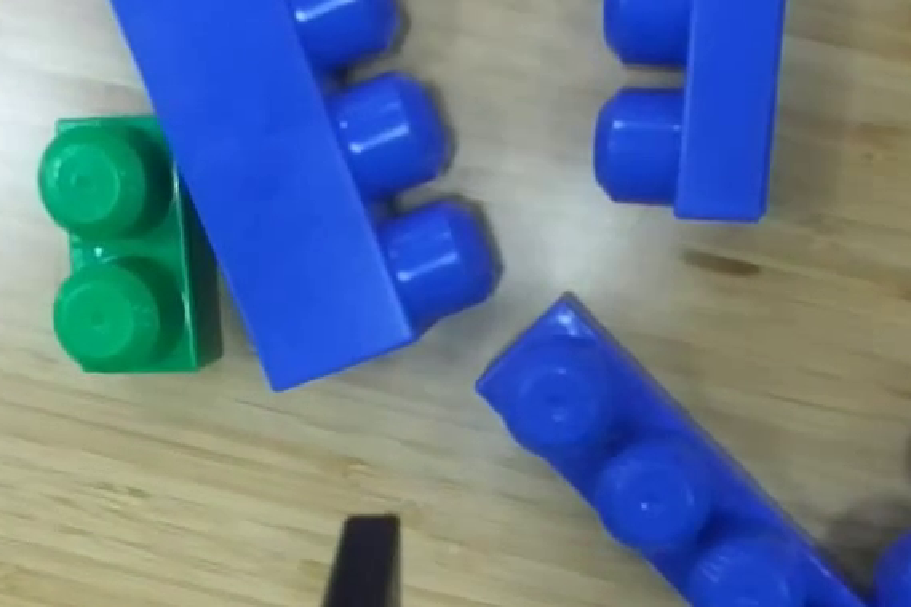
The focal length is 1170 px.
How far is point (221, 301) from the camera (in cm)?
30.5
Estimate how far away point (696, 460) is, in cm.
27.1
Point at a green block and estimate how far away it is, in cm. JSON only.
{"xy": [135, 304], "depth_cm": 27.0}
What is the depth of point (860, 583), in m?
0.301
